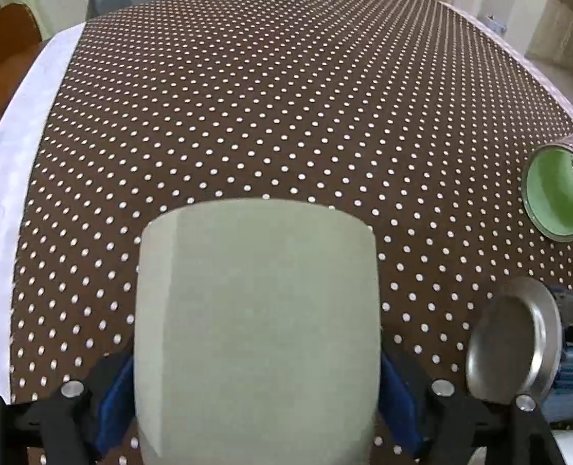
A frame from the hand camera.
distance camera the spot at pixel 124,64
24.8 centimeters.
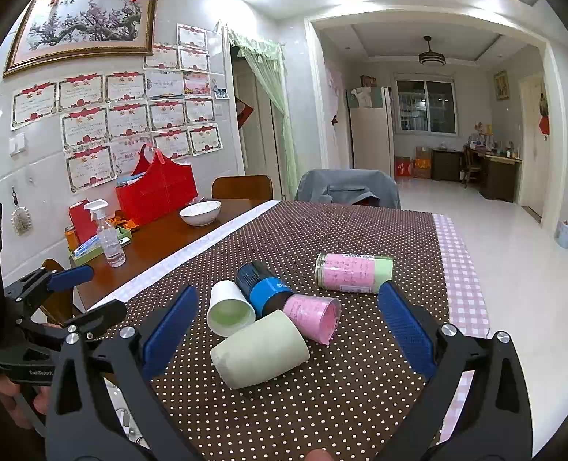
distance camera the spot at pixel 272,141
247.8 centimeters.
